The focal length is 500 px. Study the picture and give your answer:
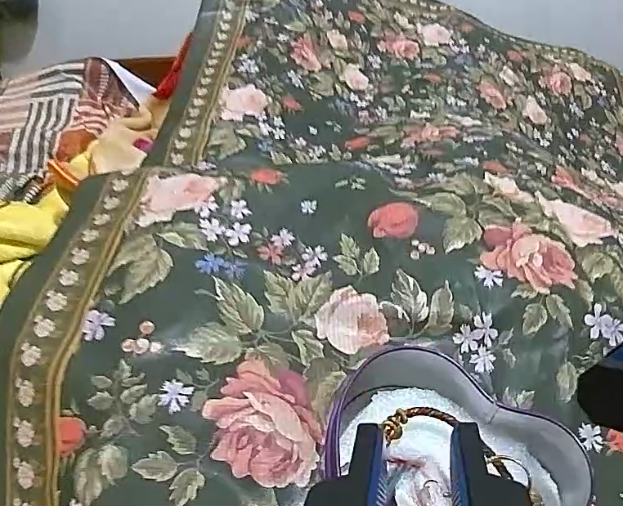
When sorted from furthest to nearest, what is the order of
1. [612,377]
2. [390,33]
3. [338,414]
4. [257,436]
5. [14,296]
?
[390,33] → [14,296] → [257,436] → [338,414] → [612,377]

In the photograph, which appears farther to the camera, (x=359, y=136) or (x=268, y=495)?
(x=359, y=136)

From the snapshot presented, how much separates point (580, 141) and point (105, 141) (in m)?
0.636

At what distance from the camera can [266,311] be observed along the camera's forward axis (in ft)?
0.798

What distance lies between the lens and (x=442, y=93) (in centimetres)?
60.7

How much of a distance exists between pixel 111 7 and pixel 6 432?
151.5 centimetres

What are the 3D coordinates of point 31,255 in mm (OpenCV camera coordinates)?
(-224, -5, 355)

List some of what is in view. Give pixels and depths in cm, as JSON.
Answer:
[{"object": "heart-shaped box", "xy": [542, 437], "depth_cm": 17.0}, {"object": "floral bedspread", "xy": [501, 196], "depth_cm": 30.8}]

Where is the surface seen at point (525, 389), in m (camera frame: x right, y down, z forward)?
(0.100, 0.064, 0.216)

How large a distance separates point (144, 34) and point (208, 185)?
1.379m

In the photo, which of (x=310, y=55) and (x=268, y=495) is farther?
(x=310, y=55)

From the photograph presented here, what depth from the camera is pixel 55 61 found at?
1444 millimetres

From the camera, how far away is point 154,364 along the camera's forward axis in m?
0.211

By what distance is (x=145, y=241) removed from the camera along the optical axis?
269mm

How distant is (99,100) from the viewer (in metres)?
0.866

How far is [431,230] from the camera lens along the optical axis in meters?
0.273

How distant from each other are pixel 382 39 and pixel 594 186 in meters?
0.369

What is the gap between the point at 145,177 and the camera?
1.083 ft
